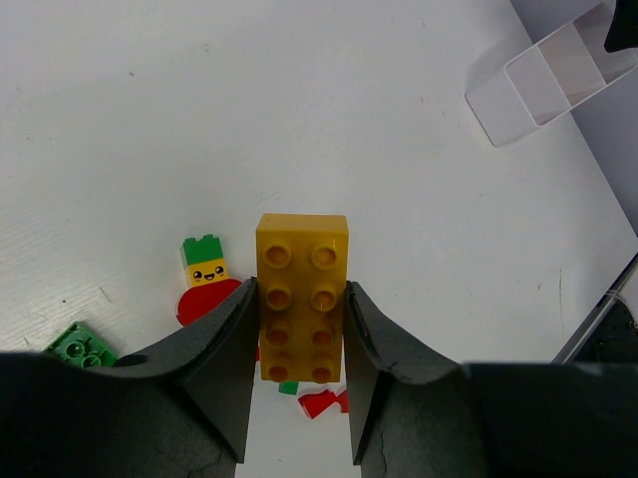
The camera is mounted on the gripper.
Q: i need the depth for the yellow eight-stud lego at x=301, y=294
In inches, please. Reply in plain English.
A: In this image, the depth of the yellow eight-stud lego at x=301, y=294 is roughly 5 in.
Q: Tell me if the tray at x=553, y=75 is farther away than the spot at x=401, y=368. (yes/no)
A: yes
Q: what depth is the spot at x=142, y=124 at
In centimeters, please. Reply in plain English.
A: Along the camera's viewing axis, the spot at x=142, y=124 is 37 cm out.
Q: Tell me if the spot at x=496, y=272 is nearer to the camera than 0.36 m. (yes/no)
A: no
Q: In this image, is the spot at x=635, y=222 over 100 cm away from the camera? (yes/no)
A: no
